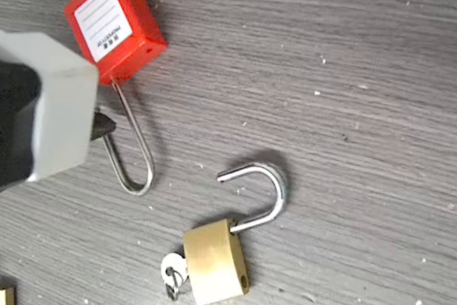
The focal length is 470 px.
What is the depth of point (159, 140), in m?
0.254
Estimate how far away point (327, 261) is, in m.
0.217
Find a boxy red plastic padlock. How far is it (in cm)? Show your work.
Position in the image: (118, 34)
Opposite edges: (78, 42), (149, 8)
Size in pixels = √((149 - 78)² + (42 - 8)²) = 79 px
Real size ≈ 4.2 cm
Distance = focal length · real size / size in pixels = 470 · 4.2 / 79 = 25.0 cm
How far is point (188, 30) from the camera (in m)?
0.248
